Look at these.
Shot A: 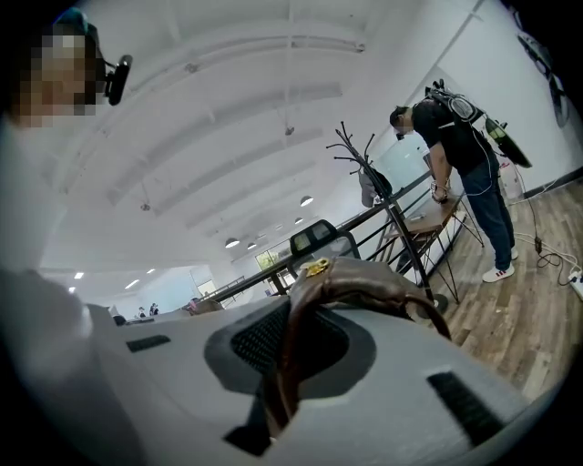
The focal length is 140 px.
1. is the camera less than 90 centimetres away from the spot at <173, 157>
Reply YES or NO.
NO.
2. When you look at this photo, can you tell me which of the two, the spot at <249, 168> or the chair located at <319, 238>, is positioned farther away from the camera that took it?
The spot at <249, 168>.
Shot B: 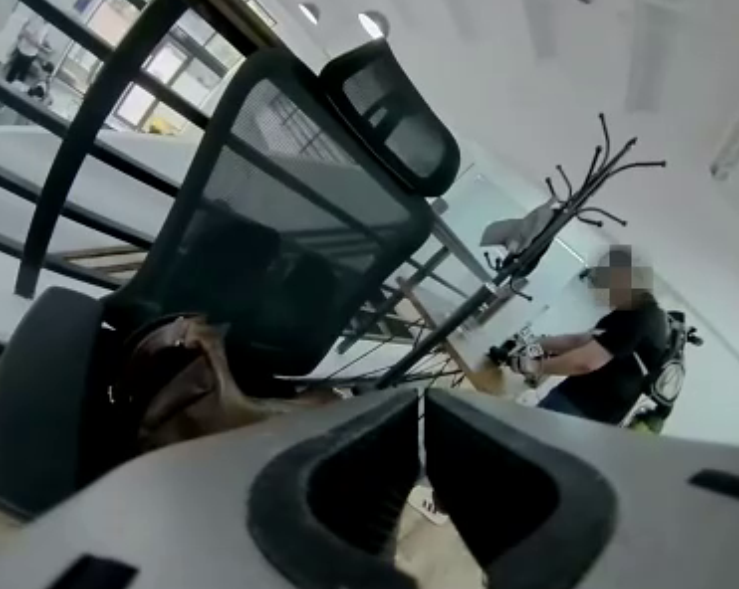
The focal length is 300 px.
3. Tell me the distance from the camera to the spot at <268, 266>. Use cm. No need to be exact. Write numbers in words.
Fifty-four centimetres.
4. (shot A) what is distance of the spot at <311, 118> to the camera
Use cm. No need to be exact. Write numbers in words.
Two hundred seventy-one centimetres.
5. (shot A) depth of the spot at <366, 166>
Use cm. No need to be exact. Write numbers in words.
Ninety-one centimetres.
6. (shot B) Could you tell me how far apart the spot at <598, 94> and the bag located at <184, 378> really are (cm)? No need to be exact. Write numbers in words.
Three hundred ninety-two centimetres.
